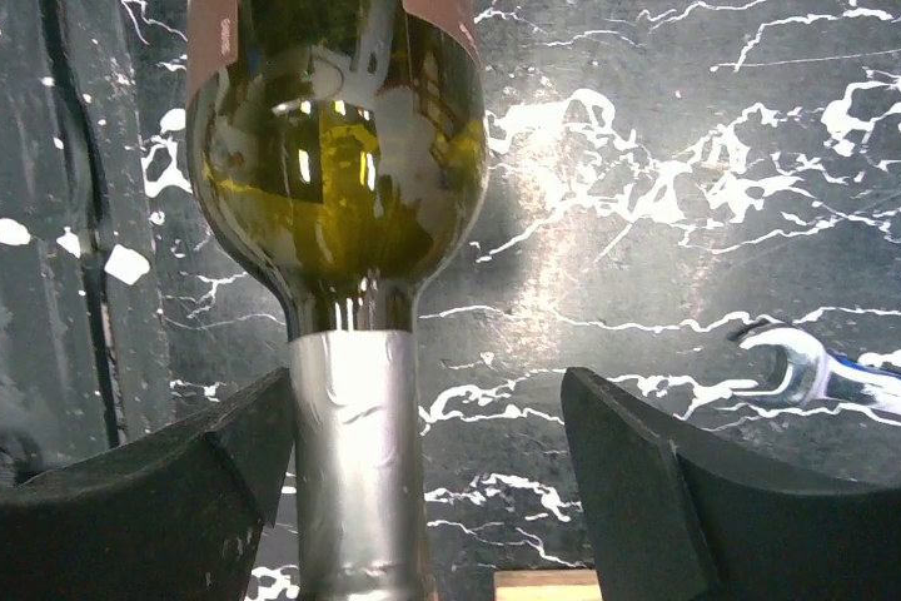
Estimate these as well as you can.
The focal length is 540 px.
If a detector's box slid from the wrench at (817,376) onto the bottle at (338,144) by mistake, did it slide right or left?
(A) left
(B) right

A

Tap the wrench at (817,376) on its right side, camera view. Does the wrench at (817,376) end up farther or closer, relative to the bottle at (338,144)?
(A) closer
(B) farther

A

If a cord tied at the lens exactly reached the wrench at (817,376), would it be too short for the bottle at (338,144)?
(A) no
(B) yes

A

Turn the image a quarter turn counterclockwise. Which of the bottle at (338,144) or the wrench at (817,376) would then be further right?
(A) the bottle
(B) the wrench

B

